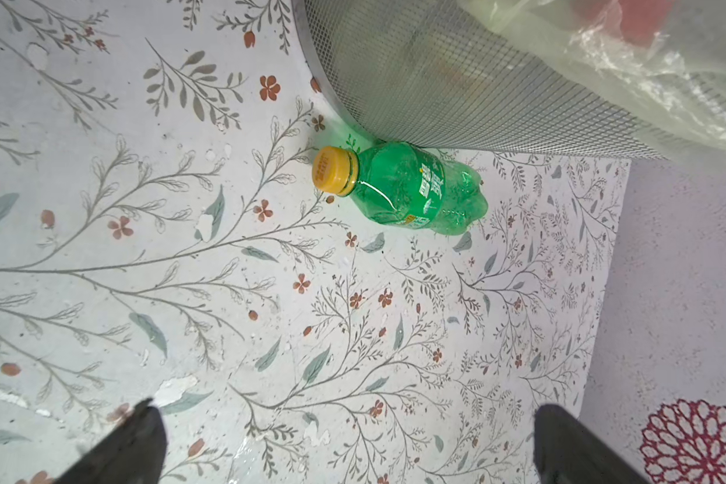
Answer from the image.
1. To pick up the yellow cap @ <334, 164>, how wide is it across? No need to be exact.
3cm
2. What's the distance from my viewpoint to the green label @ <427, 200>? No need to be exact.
29cm
